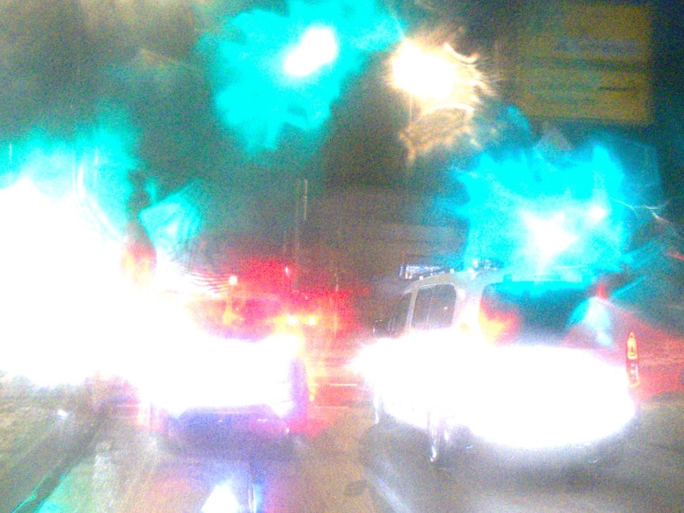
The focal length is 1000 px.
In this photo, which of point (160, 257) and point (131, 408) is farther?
point (160, 257)

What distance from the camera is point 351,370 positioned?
33.9ft

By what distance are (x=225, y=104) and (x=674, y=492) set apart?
5263 centimetres

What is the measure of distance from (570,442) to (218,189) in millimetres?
51856

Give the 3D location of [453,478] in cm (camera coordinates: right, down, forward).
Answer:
(92, 175, 830)

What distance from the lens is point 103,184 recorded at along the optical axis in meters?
32.7

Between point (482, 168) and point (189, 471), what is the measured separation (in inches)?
362

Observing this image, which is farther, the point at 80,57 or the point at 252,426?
the point at 80,57

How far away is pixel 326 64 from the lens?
56.0 feet

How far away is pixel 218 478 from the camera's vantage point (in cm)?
991

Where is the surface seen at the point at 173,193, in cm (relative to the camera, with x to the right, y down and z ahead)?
(-942, -336, 5556)

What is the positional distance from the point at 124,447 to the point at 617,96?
10930 mm

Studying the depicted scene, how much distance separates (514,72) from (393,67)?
205 centimetres

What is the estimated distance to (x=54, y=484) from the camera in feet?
26.2

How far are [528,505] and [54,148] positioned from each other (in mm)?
10519

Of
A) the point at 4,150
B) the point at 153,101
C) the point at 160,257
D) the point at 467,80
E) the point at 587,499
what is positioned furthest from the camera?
the point at 160,257

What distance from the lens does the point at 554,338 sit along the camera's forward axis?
8478 mm

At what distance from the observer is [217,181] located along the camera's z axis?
5871 cm

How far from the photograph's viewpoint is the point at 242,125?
5924cm

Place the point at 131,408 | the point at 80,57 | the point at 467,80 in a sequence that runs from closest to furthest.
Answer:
1. the point at 131,408
2. the point at 467,80
3. the point at 80,57

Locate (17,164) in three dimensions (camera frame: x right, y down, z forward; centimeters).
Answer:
(-1050, -285, 3200)

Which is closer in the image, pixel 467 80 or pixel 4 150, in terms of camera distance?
pixel 467 80

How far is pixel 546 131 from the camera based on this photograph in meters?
17.2
